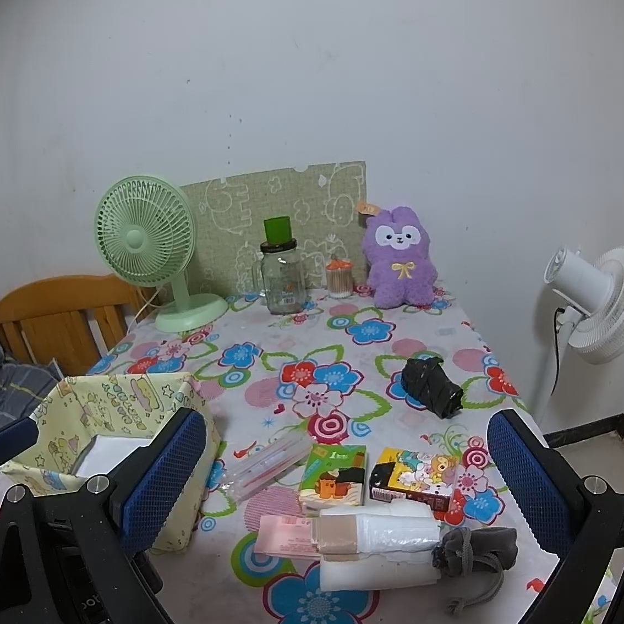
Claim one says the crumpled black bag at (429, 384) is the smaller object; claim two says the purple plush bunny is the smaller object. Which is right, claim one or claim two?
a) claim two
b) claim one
b
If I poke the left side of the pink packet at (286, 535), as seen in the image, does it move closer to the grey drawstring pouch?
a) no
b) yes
b
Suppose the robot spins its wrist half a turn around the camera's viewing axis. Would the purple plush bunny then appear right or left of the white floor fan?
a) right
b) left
a
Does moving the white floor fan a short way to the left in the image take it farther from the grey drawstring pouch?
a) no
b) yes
a
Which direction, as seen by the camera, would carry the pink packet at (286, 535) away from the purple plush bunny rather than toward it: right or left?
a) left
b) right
a
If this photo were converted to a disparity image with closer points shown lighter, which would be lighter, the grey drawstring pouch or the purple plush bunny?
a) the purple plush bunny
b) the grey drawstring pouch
b
